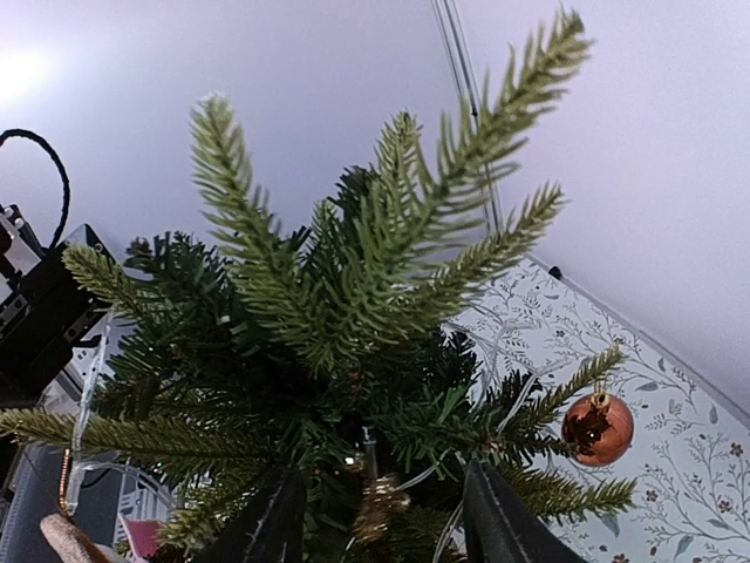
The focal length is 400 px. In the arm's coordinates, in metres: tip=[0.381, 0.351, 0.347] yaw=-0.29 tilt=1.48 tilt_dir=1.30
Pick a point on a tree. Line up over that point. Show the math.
Tree: pixel (274, 358)
Where the gripper would land: below the picture
Gap right in the picture ≈ -0.033 m
Gap up in the picture ≈ 0.042 m
Picture right, in the arm's axes = (cos(yaw), sin(yaw)) = (cos(-0.29), sin(-0.29)) = (0.958, -0.286)
Picture up, in the arm's axes = (-sin(yaw), cos(yaw)) = (0.286, 0.958)
Move = gap right × picture right + gap up × picture up = -0.033 × (0.958, -0.286) + 0.042 × (0.286, 0.958) = (-0.020, 0.050) m
Target = tip + move = (0.381, 0.351) + (-0.020, 0.050) = (0.361, 0.401) m
Distance to move = √((-0.020)² + 0.050²) = 0.054 m
Already lined up (within 0.02 m)? 0.054 ≥ 0.02, so no
